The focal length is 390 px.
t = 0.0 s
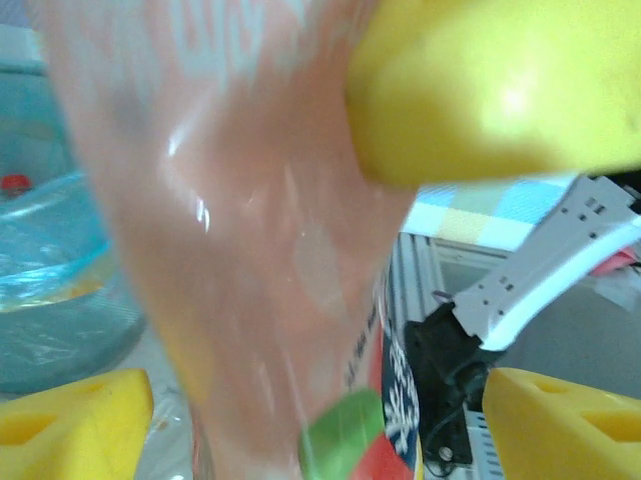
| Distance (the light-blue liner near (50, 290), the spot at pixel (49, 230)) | 2.1 in |
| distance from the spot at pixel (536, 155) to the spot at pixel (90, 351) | 20.1 in |
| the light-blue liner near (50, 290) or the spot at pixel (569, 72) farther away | the light-blue liner near (50, 290) |
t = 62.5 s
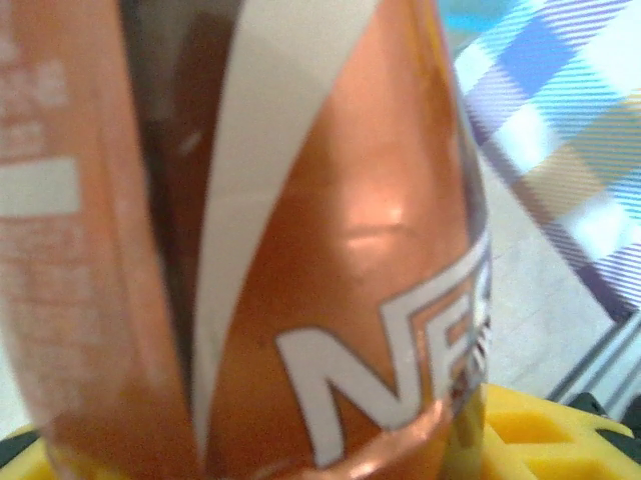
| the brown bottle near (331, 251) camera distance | 1.9 in |
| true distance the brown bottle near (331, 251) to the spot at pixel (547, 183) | 27.7 in |
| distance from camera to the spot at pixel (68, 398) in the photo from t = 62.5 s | 2.1 in |
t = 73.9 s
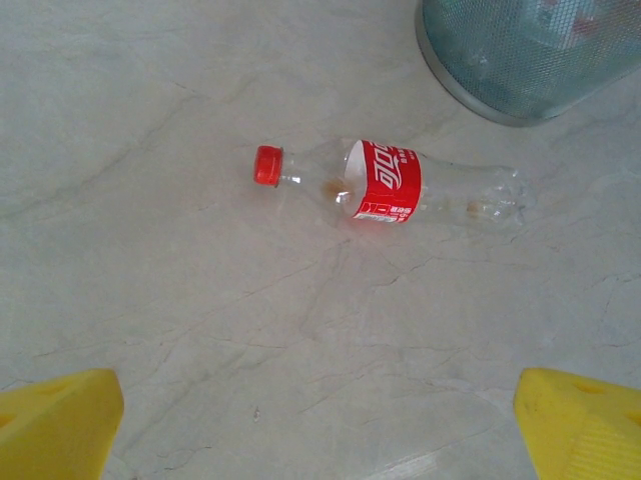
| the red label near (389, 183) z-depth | 11.9 in |
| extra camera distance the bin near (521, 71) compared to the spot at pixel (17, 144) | 2.1 in |
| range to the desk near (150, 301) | 11.6 in |
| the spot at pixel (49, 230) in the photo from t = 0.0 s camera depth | 11.2 in |
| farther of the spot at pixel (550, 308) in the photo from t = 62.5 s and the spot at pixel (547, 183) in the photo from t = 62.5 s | the spot at pixel (547, 183) in the photo from t = 62.5 s |
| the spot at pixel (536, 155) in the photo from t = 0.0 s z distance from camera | 1.6 in |
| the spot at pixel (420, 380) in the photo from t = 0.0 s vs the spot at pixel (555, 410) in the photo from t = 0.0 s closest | the spot at pixel (555, 410) in the photo from t = 0.0 s |
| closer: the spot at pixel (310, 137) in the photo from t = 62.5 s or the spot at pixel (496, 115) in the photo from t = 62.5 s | the spot at pixel (310, 137) in the photo from t = 62.5 s |
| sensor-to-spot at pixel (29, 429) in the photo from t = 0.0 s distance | 2.7 in |
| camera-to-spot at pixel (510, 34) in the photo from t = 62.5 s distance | 24.0 in |
